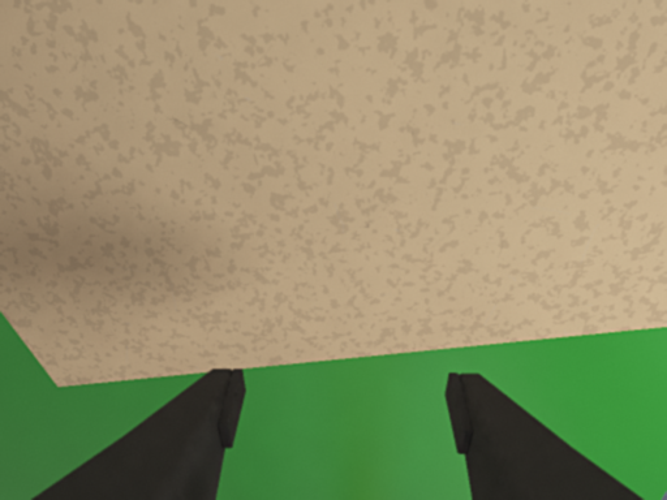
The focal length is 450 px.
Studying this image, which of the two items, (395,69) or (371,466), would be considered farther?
(371,466)

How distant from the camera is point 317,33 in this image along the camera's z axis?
0.11 m

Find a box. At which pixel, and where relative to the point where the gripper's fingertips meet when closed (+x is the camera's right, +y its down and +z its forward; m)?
[326,179], offset (-0.005, -0.051, 0.024)

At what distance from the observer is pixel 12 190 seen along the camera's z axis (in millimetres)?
138

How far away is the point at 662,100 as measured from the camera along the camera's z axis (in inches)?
4.47

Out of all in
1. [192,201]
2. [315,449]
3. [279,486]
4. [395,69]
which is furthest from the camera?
[279,486]

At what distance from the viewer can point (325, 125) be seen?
122 mm

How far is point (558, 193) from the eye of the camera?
0.13 meters

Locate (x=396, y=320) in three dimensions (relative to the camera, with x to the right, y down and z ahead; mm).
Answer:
(22, 25, 157)

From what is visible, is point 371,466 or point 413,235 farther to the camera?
point 371,466

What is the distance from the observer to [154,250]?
0.15m

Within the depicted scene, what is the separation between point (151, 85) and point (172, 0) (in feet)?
0.07

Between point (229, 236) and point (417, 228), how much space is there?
5.8 cm

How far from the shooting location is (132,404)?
1.065 ft

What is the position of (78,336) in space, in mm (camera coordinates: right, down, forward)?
(-95, 32, 170)

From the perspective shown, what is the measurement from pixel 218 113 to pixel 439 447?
29.8cm

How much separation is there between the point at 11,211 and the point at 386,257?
11.8 centimetres

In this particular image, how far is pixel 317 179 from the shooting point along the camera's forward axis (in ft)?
0.43
